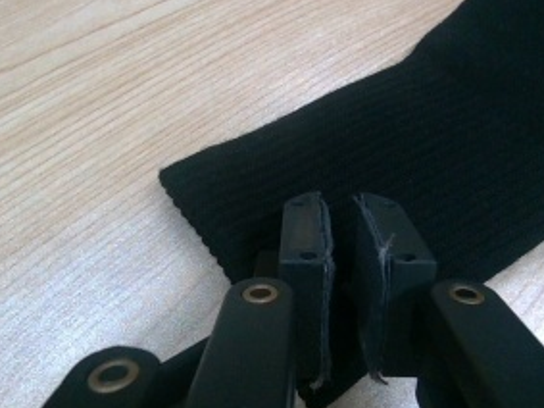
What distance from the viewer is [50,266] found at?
11.1 centimetres

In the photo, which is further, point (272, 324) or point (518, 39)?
point (518, 39)

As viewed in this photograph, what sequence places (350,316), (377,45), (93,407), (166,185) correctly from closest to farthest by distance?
(93,407) → (350,316) → (166,185) → (377,45)

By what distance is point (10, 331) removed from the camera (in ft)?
0.342

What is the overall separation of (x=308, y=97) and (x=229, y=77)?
1.05 inches

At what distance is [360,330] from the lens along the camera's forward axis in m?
0.087

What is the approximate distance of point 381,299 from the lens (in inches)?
2.99

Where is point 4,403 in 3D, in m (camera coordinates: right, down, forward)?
(-0.061, 0.046, 0.098)

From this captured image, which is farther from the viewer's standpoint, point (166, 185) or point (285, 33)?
point (285, 33)

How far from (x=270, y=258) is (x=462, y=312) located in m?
0.038

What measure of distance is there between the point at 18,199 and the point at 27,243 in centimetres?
1.4

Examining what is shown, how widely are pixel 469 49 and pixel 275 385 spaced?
127mm

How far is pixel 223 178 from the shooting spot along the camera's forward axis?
0.101 meters

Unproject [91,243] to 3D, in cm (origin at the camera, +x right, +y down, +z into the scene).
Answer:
(-4.8, 1.1, 11.4)

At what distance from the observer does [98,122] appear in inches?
5.15

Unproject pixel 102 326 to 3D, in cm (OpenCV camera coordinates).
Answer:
(-4.2, 3.0, 10.5)

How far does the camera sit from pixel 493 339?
0.192ft

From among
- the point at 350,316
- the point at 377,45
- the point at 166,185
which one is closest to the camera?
the point at 350,316

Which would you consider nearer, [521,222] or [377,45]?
[521,222]

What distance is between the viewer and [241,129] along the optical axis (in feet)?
0.426

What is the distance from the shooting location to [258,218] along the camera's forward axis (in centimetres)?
9.7

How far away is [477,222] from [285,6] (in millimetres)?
105
